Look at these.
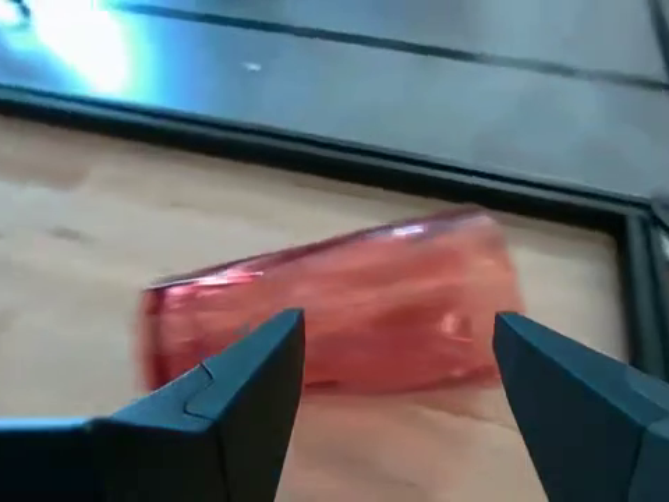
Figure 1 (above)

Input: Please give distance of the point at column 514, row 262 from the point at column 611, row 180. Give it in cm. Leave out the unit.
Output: 139.8
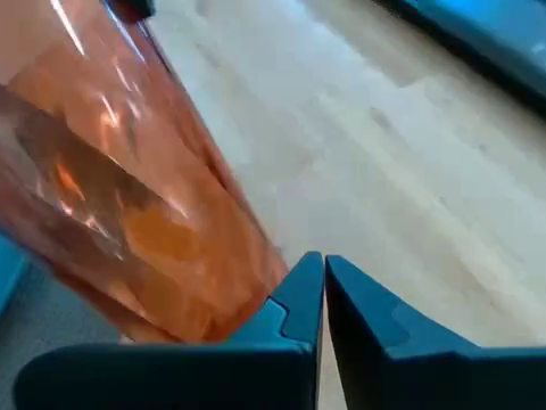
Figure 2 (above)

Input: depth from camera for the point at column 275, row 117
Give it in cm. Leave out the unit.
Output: 27.9
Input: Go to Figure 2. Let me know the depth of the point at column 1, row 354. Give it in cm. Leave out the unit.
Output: 20.2
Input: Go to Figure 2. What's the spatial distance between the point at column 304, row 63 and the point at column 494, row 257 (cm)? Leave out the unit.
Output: 20.8
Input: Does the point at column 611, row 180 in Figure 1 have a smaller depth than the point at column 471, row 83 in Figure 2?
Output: no
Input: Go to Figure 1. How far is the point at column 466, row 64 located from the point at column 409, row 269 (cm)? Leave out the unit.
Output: 183.7
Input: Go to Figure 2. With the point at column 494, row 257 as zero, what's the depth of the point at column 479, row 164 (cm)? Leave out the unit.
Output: 3.4
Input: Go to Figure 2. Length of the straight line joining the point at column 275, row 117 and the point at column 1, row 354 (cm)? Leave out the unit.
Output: 22.1
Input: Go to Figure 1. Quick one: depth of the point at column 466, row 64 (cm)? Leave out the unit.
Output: 178.2
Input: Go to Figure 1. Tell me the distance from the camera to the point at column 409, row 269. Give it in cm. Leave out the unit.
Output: 18.4
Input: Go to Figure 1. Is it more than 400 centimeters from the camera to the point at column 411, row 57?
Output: no
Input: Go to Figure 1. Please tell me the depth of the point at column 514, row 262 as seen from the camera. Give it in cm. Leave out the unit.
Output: 28.5
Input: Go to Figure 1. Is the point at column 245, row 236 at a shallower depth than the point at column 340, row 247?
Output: no
